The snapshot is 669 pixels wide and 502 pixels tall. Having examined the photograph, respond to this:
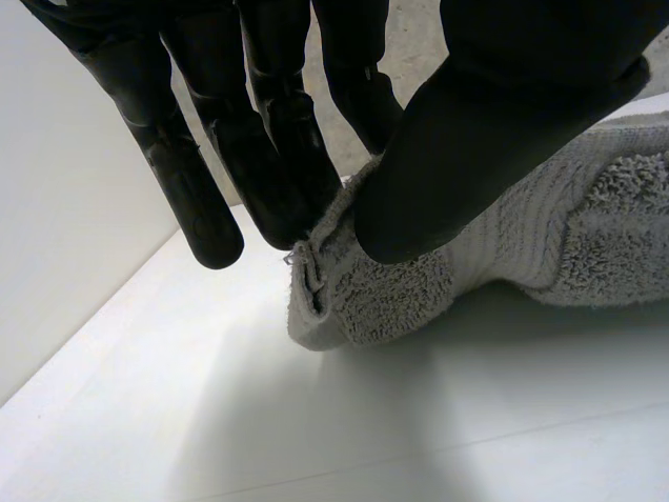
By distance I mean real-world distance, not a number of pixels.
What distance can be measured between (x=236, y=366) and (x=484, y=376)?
14.8cm

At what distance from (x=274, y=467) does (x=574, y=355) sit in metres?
0.14

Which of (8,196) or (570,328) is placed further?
(8,196)

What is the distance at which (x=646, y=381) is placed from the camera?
16.2 centimetres

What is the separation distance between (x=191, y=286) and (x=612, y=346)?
1.125 feet

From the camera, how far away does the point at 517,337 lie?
0.21m

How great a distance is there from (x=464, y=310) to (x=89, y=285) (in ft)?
1.24

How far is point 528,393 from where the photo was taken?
17.4 centimetres

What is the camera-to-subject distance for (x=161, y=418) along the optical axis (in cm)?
23.5

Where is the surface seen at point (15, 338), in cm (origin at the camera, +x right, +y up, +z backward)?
(-25.9, -7.1, -33.2)

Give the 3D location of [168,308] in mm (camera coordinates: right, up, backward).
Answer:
(-149, -52, -370)

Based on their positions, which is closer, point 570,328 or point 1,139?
point 570,328

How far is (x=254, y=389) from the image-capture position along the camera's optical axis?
0.23 metres

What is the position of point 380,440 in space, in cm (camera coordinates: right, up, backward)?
(2.0, -8.1, -17.5)

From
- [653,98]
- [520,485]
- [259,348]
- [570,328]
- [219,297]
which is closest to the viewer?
[520,485]

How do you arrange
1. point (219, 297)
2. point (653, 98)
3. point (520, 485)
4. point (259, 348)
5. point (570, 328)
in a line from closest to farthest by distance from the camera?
point (520, 485), point (570, 328), point (259, 348), point (219, 297), point (653, 98)

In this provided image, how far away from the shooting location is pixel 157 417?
23.7 centimetres

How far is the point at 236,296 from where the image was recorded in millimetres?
355

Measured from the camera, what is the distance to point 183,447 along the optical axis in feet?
0.69

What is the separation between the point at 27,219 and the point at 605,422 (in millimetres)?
453

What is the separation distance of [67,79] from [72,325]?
29.4cm

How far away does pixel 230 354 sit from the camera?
0.27 metres
